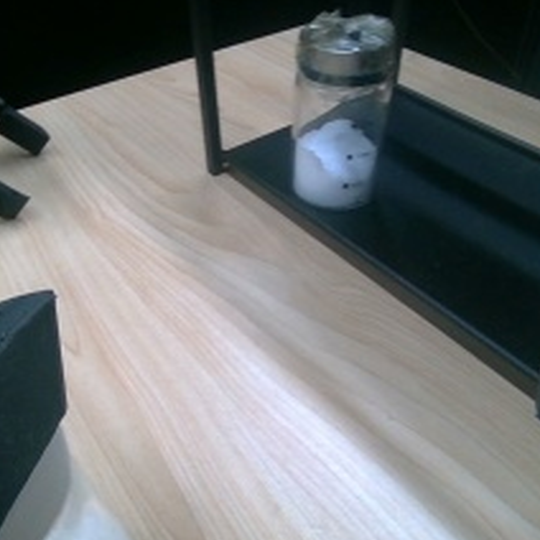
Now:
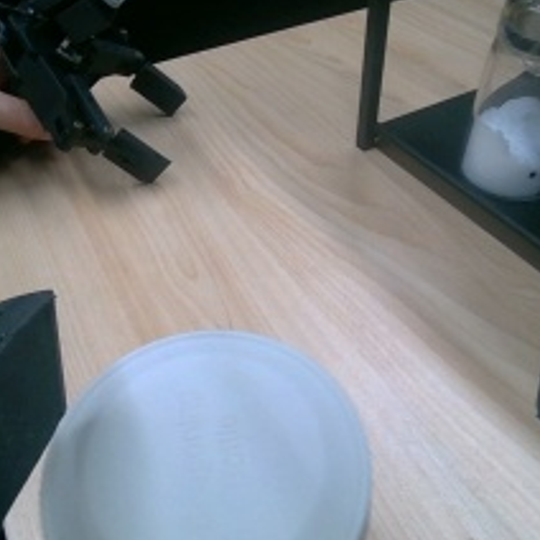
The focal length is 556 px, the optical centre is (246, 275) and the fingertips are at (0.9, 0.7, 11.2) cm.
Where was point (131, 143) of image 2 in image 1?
out of view
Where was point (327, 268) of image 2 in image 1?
[170, 283]
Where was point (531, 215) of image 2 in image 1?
[349, 221]
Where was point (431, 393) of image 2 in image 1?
[255, 383]
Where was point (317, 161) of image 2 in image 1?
[171, 188]
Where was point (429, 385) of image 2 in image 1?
[252, 378]
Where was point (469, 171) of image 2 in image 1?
[298, 188]
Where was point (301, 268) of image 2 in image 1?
[146, 285]
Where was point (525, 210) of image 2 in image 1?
[346, 217]
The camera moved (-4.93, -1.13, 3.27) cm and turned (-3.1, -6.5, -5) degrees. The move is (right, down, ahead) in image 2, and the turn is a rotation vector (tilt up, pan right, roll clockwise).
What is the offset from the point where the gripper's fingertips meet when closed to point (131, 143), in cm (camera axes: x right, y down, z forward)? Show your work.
Match in image 1: out of view, so can't triangulate
Estimated depth ≈ 34.4 cm
Right of the camera = (x - centre x) * depth / focal length = (131 - 246) * 34.4 / 556 = -7.1 cm
Down from the camera = (y - centre y) * depth / focal length = (143 - 275) * 34.4 / 556 = -8.2 cm
From the fingertips = (right, down, depth) - fingertips = (-7.1, -8.2, 34.4) - (0.9, 0.7, 11.2) = (-8.0, -8.9, 23.2) cm
Would closing now pinch that exact spot? no
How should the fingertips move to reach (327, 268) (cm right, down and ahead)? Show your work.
Match in image 1: (170, 283)
Lens distortion: small
With the camera's turn undone = (170, 283) rotated by (3.1, 6.5, 5) degrees = (234, 249)
Parallax in x = 234 - 327 = -93 px
Pixels from centre = 234 - 246 = -12 px
Depth = (focal length * move right - pixels from centre * move ahead) / parallax = (556 * (-4.93) - (-12) * 3.27) / (-93) = (-2741.08 - (-39.24)) / (-93) = -2701.84 / (-93) = 29.1 cm
Right of the camera = (x - centre x) * depth / focal length = (327 - 246) * 29.1 / 556 = 4.2 cm
Down from the camera = (y - centre y) * depth / focal length = (268 - 275) * 29.1 / 556 = -0.4 cm
From the fingertips = (right, down, depth) - fingertips = (4.2, -0.4, 29.1) - (0.9, 0.7, 11.2) = (3.3, -1.1, 17.9) cm
Would closing now pinch that exact spot? no
